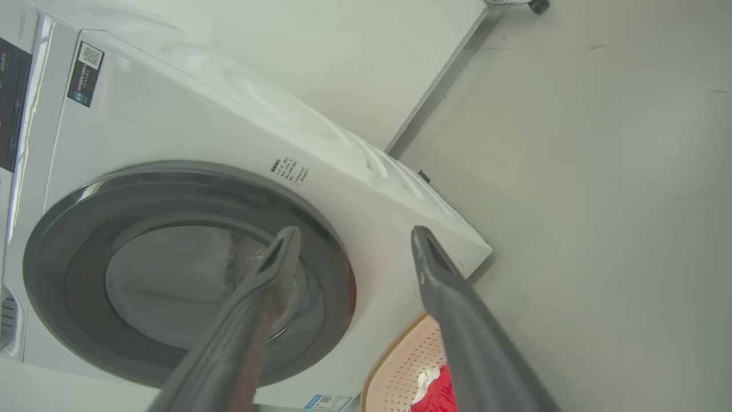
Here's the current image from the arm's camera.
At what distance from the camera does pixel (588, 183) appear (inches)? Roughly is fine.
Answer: approx. 19 in
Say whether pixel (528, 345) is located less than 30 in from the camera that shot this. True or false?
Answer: true
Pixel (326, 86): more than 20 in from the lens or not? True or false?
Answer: true
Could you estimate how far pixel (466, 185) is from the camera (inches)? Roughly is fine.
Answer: approx. 30 in
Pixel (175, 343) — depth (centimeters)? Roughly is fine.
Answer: approx. 54 cm
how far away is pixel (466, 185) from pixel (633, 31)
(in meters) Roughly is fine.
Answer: approx. 0.44 m
